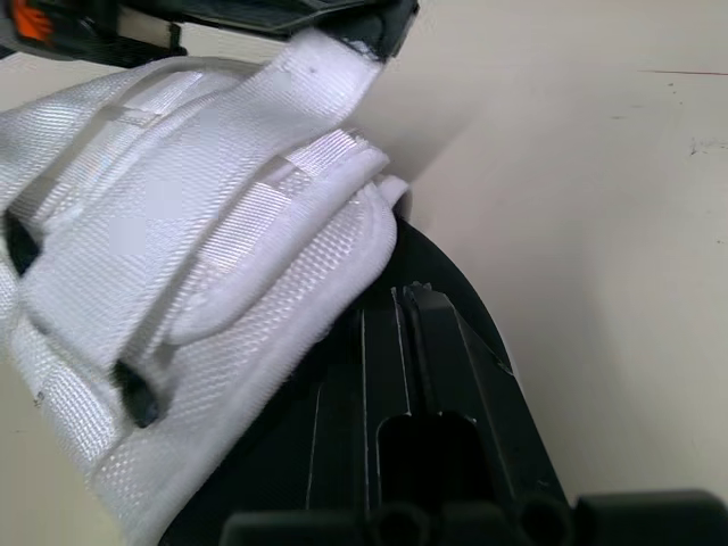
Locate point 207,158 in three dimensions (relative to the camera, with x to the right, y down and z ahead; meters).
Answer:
(-0.030, -0.022, 0.084)

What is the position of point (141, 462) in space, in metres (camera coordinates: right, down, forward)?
(-0.038, 0.032, 0.076)

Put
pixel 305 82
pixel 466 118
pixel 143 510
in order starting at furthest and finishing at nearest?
1. pixel 466 118
2. pixel 305 82
3. pixel 143 510

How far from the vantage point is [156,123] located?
95 mm

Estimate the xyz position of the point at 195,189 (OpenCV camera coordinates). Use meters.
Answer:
(-0.031, -0.015, 0.081)

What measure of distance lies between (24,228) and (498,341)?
0.097m

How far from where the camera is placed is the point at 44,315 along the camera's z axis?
7.8cm

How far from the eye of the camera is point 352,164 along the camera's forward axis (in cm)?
8.8

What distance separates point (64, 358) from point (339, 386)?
0.170 feet

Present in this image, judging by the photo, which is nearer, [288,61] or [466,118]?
[288,61]

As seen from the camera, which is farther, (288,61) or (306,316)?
(288,61)

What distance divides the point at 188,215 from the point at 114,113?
41 millimetres

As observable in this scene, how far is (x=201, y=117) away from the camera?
3.63 inches

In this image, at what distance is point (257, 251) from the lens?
7.7 centimetres

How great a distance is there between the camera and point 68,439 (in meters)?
0.077

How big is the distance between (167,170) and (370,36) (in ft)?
0.168

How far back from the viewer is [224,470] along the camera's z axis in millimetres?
77

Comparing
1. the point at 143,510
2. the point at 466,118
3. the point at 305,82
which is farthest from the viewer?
the point at 466,118

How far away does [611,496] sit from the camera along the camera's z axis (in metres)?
0.050

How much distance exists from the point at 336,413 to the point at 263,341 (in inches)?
0.80

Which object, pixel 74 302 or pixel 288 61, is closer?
pixel 74 302

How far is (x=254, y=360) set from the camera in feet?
0.245
